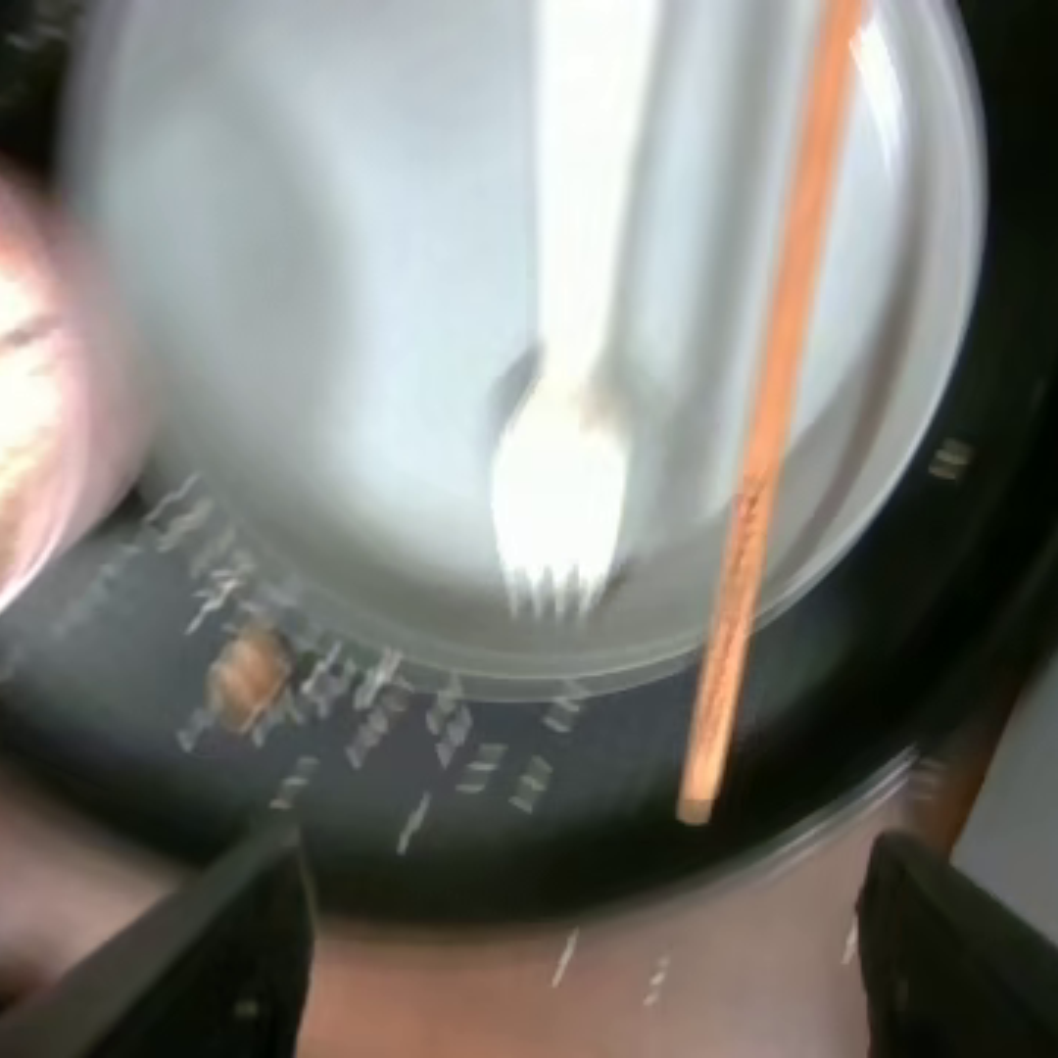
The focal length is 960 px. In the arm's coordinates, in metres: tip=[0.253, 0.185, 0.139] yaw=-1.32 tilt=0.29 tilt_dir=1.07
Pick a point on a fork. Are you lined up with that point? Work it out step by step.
Fork: at (577, 383)
Spot straight below the gripper: (695, 551)
Gap right in the image ≈ -0.026 m
Gap up in the image ≈ 0.039 m
Image right, in the arm's axes = (cos(yaw), sin(yaw)) = (cos(-1.32), sin(-1.32)) = (0.248, -0.969)
Image up, in the arm's axes = (-sin(yaw), cos(yaw)) = (0.969, 0.248)
Move = gap right × image right + gap up × image up = -0.026 × (0.248, -0.969) + 0.039 × (0.969, 0.248) = (0.031, 0.035) m
Goal = tip + move = (0.253, 0.185) + (0.031, 0.035) = (0.284, 0.220) m
Distance to move = √(0.031² + 0.035²) = 0.047 m
Lined up (within 0.02 m)? 0.047 ≥ 0.02, so no
